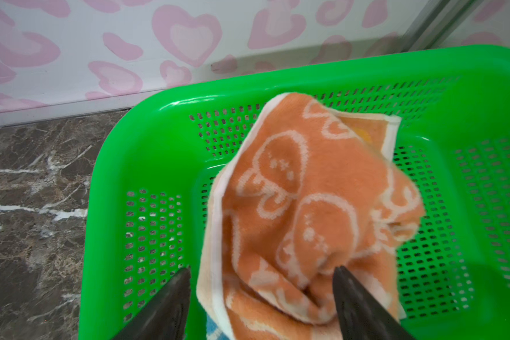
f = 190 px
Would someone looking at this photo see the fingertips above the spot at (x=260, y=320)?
Yes.

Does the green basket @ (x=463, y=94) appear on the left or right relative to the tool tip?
Right, that's it.

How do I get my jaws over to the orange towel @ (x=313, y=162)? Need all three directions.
Roughly 41 millimetres right, 26 millimetres up and 67 millimetres forward.

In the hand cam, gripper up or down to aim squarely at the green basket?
Direction: up.

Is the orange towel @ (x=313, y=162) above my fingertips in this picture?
Yes.

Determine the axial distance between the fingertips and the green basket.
It's 126 millimetres.

